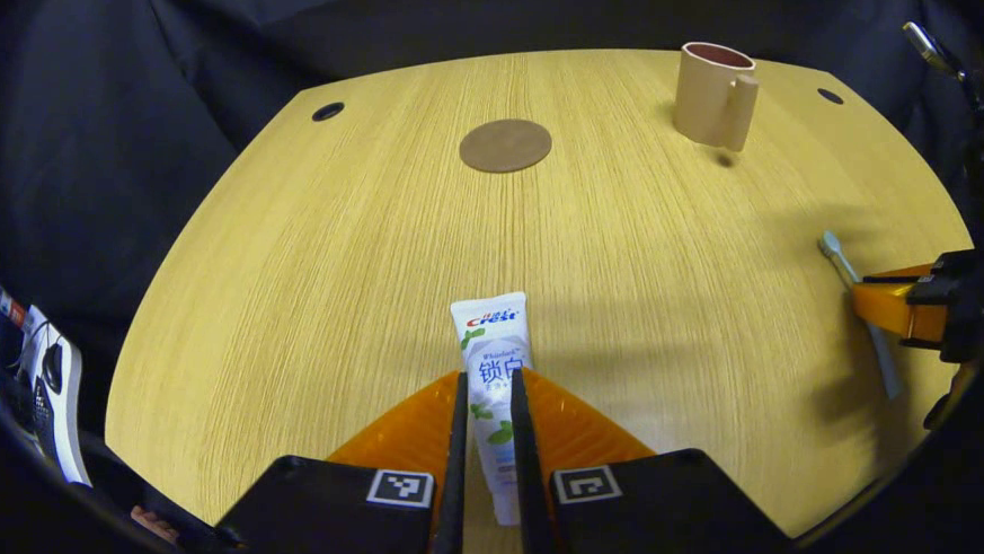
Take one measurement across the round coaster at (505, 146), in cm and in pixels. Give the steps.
Actual size ≈ 9.5 cm
Edge pixels: (459, 146), (551, 146)
Size in pixels = 551 − 459 = 92 px
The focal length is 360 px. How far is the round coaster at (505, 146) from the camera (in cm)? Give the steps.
Depth = focal length × actual size ÷ size in pixels = 360 × 9.5 ÷ 92 = 37.2 cm
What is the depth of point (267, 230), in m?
0.323
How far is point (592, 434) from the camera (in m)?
0.090
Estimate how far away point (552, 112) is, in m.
0.392
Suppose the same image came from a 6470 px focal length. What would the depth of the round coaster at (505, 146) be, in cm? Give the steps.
Depth = focal length × actual size ÷ size in pixels = 6470 × 9.5 ÷ 92 = 668.1 cm
